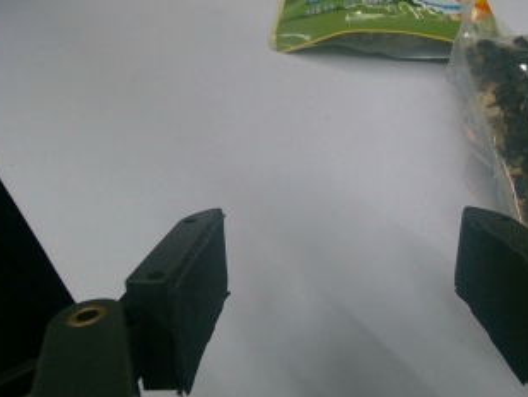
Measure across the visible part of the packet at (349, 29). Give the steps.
Real size ≈ 11.0 cm
Opposite edges: (275, 29), (457, 29)
Size in pixels = 457 - 275 = 182 px
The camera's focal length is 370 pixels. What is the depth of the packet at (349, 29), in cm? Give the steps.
Depth = focal length × real size / size in pixels = 370 × 11.0 / 182 = 22.4 cm
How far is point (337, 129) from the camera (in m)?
0.20
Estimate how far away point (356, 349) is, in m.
0.13
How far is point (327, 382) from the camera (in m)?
0.12
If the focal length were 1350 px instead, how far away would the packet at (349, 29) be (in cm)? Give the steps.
Depth = focal length × real size / size in pixels = 1350 × 11.0 / 182 = 81.6 cm
